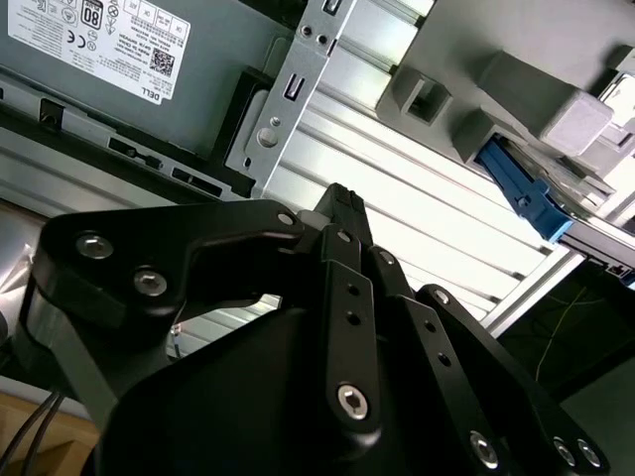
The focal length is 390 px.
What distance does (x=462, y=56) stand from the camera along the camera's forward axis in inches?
12.32

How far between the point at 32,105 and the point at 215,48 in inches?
3.76

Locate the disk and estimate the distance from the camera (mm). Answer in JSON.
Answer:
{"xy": [524, 194], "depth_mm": 244}

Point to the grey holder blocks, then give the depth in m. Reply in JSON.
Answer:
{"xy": [571, 113], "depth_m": 0.195}

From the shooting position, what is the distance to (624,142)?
32.7 centimetres

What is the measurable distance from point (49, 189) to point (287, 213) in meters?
0.40

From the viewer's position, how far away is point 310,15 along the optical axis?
15.6cm

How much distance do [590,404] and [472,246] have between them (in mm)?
1791

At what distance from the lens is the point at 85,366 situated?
0.07 metres

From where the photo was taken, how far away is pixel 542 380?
1709mm

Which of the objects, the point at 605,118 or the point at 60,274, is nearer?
the point at 60,274

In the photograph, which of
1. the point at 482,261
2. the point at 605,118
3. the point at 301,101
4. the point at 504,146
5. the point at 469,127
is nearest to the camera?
the point at 301,101

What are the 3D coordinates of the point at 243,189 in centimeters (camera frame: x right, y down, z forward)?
(-3.8, -2.4, 20.6)

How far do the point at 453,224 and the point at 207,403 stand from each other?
378 mm

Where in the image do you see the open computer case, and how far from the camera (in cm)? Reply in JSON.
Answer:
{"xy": [288, 94], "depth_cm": 17.4}

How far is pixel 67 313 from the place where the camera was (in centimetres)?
7.0

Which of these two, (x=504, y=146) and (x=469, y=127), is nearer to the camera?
(x=504, y=146)

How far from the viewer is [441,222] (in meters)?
0.40

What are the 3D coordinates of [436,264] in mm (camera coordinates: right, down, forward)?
(132, 31, 432)

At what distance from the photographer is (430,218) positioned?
0.40 metres
